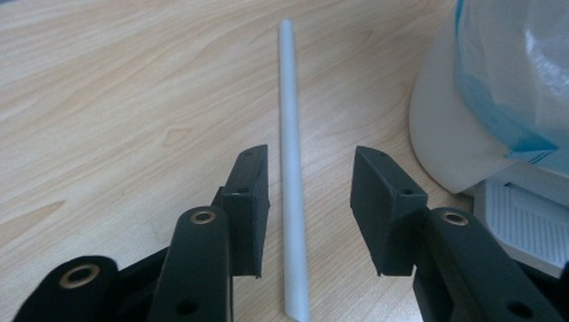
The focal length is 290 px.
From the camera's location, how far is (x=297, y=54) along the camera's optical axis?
0.805 ft

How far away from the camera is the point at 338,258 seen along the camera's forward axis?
0.552 ft

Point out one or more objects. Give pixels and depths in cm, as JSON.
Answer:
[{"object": "thin white straw", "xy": [290, 154], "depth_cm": 19.0}, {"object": "blue-edged liner bag", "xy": [515, 74], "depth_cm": 10.9}]

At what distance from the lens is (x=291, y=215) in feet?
0.561

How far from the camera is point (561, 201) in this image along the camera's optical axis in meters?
0.162

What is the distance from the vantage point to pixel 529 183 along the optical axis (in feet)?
0.528

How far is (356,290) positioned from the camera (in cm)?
16.1

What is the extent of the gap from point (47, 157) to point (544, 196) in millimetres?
297

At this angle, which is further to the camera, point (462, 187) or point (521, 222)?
point (462, 187)

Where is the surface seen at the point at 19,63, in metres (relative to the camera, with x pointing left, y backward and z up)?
(0.194, -0.212, 0.072)

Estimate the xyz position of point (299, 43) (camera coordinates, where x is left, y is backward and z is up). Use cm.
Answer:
(-1.4, -25.3, 10.2)

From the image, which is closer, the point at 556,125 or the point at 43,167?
the point at 556,125

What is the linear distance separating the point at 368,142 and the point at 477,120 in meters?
0.074

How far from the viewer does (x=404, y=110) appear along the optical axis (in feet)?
0.744

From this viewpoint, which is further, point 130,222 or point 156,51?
point 156,51

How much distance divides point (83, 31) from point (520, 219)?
331 millimetres

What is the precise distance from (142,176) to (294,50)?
153mm

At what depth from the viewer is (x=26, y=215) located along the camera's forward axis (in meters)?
0.162
